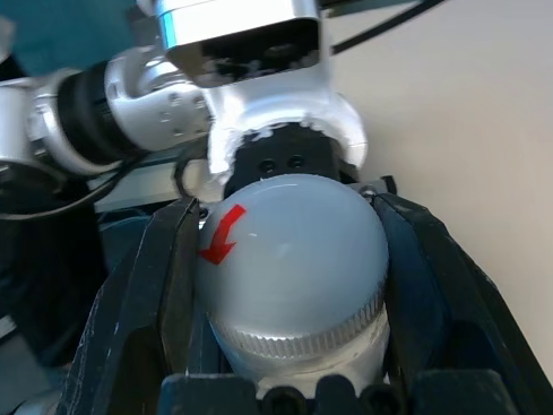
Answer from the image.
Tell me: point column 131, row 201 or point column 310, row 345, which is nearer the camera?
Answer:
point column 310, row 345
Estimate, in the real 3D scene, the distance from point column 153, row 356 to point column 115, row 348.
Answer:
9 mm
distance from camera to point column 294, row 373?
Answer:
121 mm
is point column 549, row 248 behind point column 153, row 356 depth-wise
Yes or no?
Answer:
yes
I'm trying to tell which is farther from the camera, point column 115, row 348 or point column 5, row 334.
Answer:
point column 5, row 334
